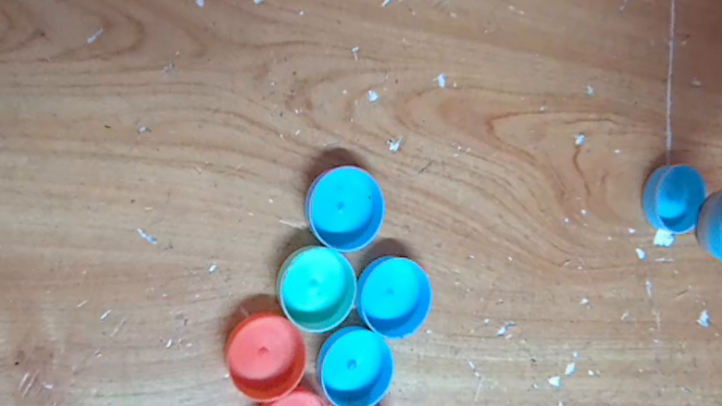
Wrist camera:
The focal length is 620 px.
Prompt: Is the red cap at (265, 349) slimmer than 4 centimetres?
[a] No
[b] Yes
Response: b

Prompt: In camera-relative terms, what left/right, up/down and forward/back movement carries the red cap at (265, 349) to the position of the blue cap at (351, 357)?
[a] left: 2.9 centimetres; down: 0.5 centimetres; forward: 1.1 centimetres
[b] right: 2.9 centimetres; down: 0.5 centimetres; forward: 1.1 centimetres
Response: b

